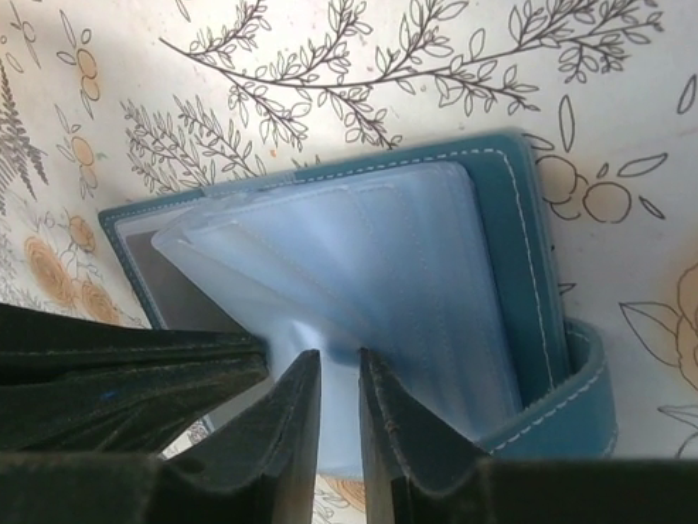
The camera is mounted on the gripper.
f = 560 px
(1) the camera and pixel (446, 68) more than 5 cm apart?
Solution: Yep
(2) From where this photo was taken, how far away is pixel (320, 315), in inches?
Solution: 6.0 in
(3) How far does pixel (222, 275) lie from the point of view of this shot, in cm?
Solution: 16.3 cm
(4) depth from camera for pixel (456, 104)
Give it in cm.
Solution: 11.2 cm
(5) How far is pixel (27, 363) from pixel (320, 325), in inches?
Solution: 3.0 in
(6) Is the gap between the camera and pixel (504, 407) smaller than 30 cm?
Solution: Yep
